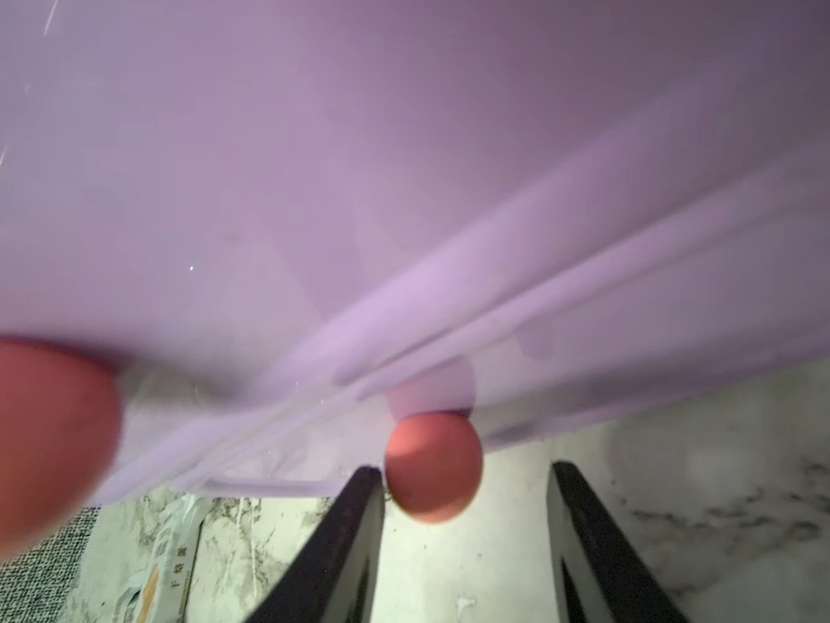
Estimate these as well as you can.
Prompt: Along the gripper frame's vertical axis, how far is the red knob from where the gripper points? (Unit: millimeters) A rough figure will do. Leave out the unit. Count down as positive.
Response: -11

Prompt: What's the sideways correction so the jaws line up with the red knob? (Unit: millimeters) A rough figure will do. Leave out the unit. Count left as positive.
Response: +7

